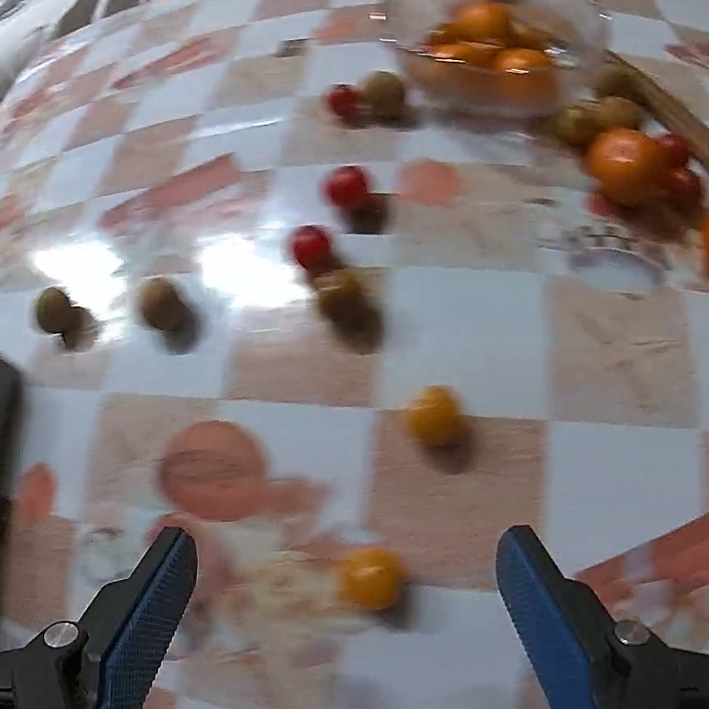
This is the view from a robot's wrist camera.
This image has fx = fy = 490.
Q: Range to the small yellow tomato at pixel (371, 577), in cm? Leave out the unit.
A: 15.5
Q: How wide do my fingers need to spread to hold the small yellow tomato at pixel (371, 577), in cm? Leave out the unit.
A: 2.2
